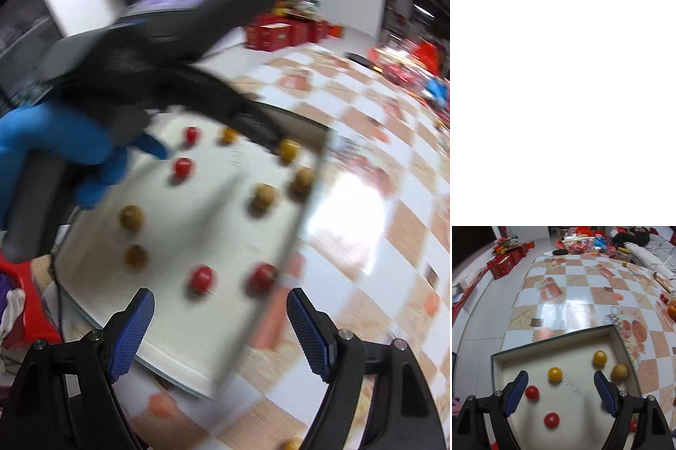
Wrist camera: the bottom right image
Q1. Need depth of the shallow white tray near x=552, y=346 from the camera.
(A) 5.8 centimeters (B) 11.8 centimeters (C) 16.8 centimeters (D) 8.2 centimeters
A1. C

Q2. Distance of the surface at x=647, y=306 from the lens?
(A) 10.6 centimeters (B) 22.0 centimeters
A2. B

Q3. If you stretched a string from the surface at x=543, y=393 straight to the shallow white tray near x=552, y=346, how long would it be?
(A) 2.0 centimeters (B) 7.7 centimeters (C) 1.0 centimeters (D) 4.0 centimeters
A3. B

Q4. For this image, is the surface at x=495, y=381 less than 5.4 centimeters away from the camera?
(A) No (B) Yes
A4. A

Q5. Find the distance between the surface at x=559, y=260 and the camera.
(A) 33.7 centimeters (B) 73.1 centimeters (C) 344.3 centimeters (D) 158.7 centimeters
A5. A

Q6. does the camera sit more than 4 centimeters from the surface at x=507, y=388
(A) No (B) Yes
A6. B

